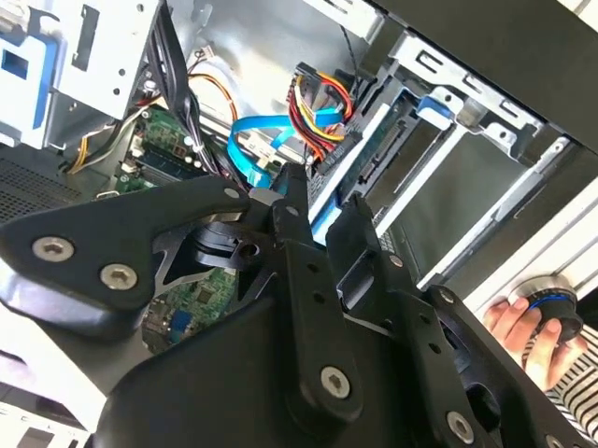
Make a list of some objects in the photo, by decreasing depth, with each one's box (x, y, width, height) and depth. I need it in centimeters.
- green circuit board: [164, 269, 71, 63]; 44.2 cm
- green circuit board: [115, 175, 39, 19]; 36.5 cm
- green circuit board: [143, 108, 48, 51]; 33.7 cm
- multicolored wire bundle: [67, 137, 22, 37]; 33.3 cm
- multicolored wire bundle: [189, 73, 50, 48]; 30.7 cm
- black cable bundle: [205, 136, 46, 55]; 29.0 cm
- black cable bundle: [148, 2, 74, 173]; 20.4 cm
- multicolored wire bundle: [289, 72, 64, 89]; 17.9 cm

